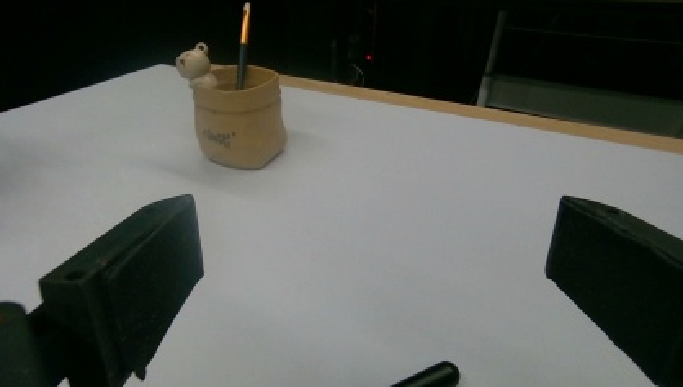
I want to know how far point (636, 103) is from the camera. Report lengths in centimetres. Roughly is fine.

137 centimetres

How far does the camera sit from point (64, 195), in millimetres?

302 millimetres

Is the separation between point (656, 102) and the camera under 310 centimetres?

Yes

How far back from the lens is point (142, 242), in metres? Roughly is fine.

0.07 metres

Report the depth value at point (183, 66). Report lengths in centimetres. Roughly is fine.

29 centimetres

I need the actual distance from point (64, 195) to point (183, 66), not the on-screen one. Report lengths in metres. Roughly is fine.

0.15 metres

